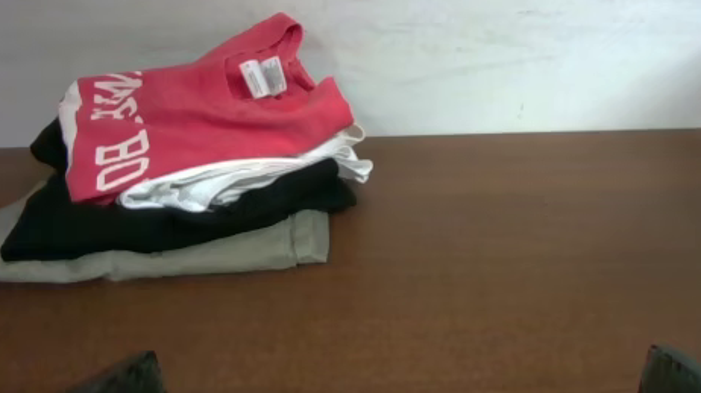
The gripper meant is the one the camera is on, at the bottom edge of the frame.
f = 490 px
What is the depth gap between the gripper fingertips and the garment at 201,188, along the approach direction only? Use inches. 11.2 in more.
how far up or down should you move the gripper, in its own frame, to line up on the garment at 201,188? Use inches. For the arm to point straight at the garment at 201,188, its up/down shift in the end effector's frame is 3.6 in down.
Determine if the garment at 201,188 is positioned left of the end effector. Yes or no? Yes
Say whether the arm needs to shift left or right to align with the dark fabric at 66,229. Left for the dark fabric at 66,229.
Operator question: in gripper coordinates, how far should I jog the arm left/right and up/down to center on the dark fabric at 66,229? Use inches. It's 10.2 in to the left and 4.4 in down in the gripper's frame.
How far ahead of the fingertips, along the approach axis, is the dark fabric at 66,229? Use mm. 253 mm from the fingertips.
